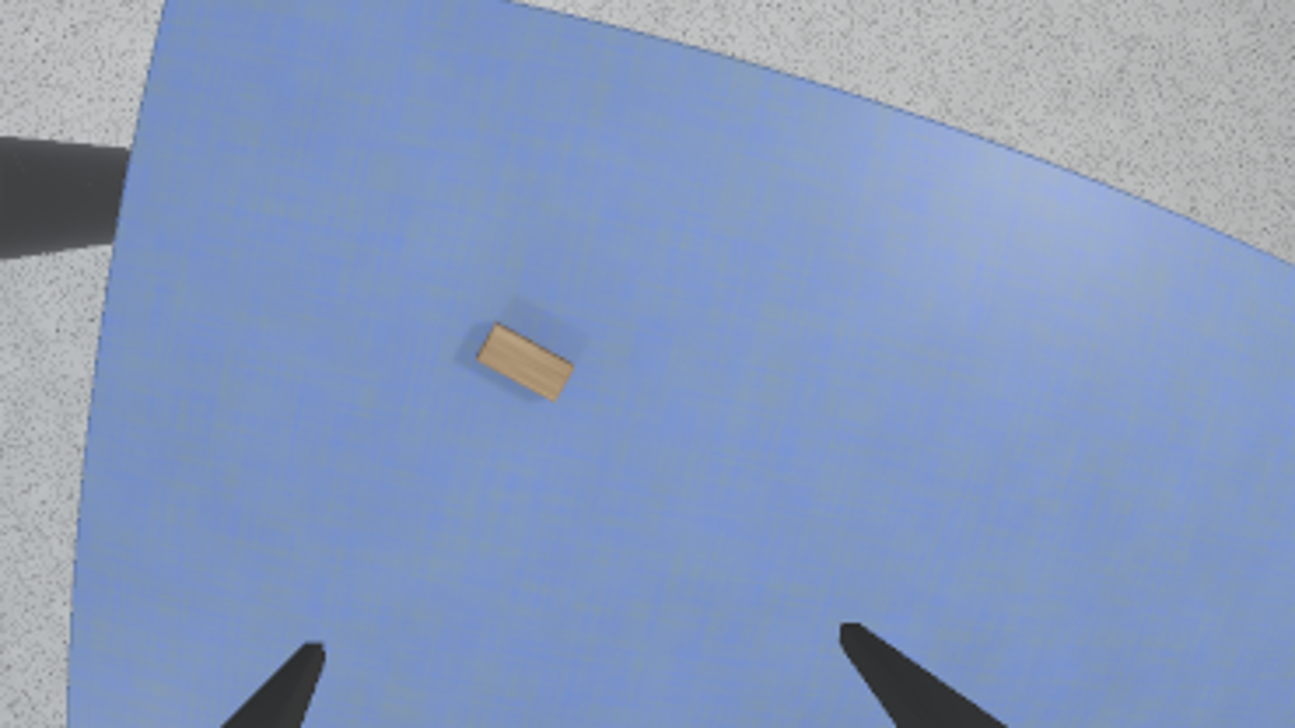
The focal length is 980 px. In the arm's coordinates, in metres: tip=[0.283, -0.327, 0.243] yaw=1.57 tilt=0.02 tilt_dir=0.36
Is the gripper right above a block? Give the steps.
Block: pixel (526, 362)
Where the gripper would land: (532, 349)
Gap right in the image ≈ -0.003 m
Gap up in the image ≈ -0.005 m
Image right, in the arm's axes = (cos(yaw), sin(yaw)) = (cos(1.57), sin(1.57)) = (0.001, 1.000)
Image up, in the arm's axes = (-sin(yaw), cos(yaw)) = (-1.000, 0.001)
Move = gap right · image right + gap up · image up = -0.003 · (0.001, 1.000) + (-0.005) · (-1.000, 0.001) = (0.005, -0.003) m
Goal = tip + move = (0.283, -0.327) + (0.005, -0.003) = (0.288, -0.330) m
Length of the move = √(0.005² + (-0.003)²) = 0.006 m
Lined up (within 0.02 m)? 0.006 < 0.02, so yes
